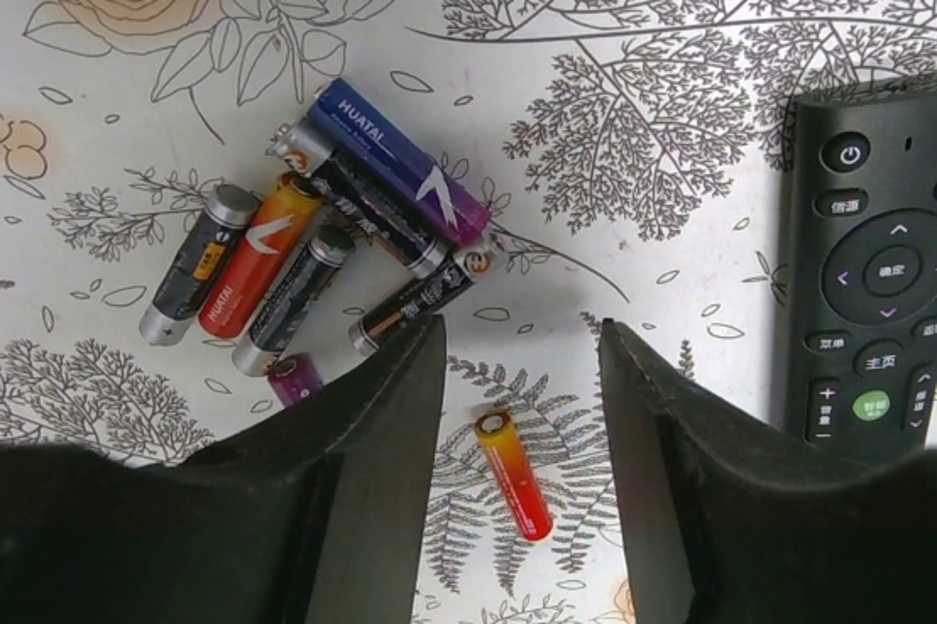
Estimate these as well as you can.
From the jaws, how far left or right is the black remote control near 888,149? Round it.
It's 7 cm to the right.

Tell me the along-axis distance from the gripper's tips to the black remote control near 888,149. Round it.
2 cm from the fingertips.

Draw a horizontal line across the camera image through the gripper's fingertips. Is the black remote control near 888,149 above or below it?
The black remote control near 888,149 appears above the gripper's fingertips in the camera image.

